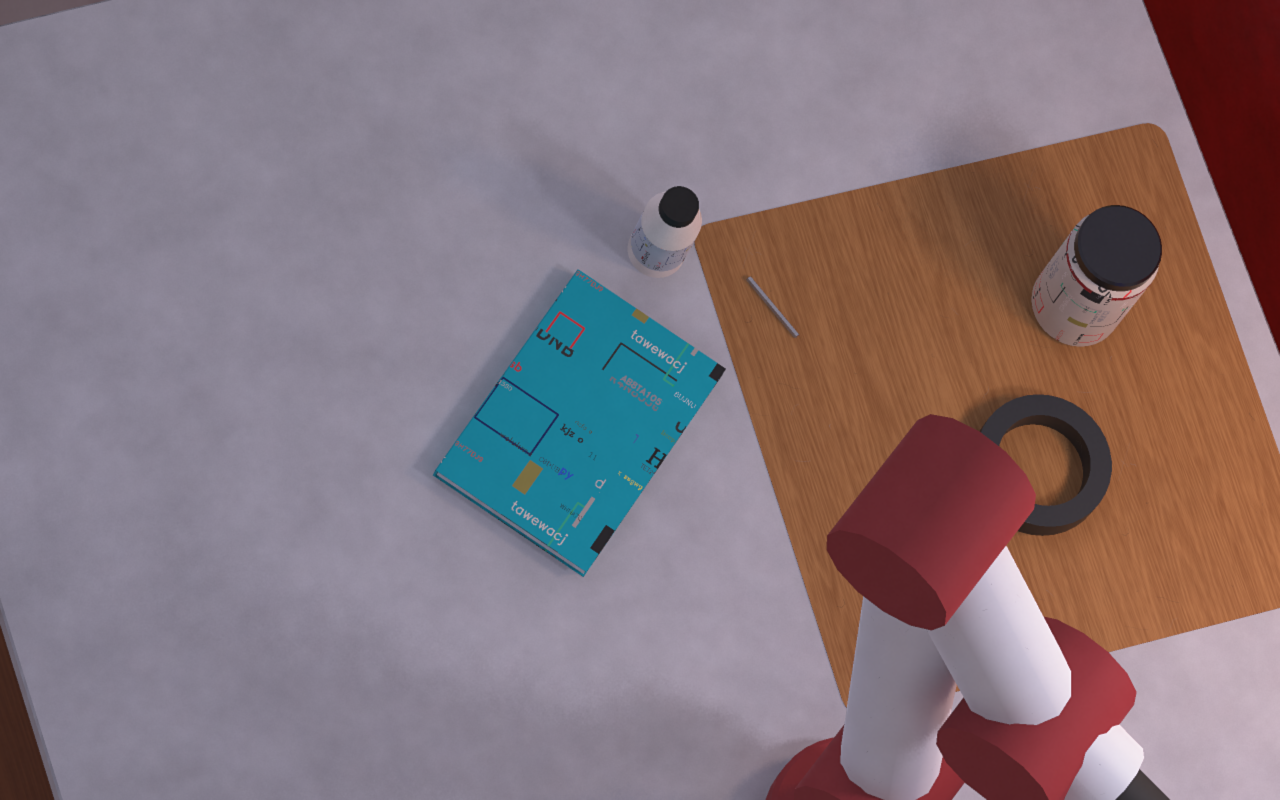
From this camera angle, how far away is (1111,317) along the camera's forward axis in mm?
3989

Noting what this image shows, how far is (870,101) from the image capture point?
409.4 centimetres

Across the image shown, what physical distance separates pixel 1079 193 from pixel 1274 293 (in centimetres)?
69.3

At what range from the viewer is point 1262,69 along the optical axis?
464.1 cm

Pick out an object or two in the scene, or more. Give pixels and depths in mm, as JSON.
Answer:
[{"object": "book", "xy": [579, 422], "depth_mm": 3942}, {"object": "jar", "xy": [1097, 275], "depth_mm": 3926}]

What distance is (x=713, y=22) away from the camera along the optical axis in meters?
4.091

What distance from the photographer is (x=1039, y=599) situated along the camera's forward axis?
13.051 ft

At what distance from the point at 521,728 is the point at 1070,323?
1.818 feet

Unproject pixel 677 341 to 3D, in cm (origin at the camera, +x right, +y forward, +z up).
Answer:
(3.0, 397.9, 4.6)

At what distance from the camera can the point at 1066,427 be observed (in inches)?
157.99

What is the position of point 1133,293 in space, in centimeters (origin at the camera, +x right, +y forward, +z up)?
(38.7, 394.6, 8.4)

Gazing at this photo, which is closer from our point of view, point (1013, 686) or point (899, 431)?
point (1013, 686)

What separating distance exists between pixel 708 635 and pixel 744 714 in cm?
6.8

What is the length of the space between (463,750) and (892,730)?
0.424 meters

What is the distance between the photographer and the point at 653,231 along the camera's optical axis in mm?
3939

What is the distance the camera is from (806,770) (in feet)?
12.665

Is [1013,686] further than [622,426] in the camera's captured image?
No
